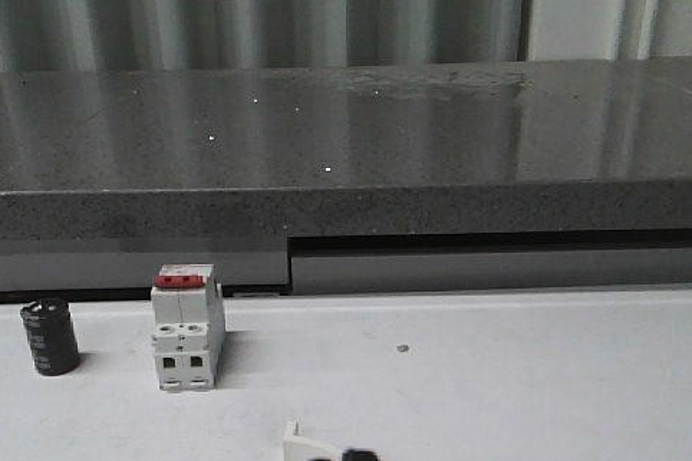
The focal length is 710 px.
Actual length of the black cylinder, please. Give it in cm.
5 centimetres end to end.

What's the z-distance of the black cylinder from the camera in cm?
Its depth is about 47 centimetres.

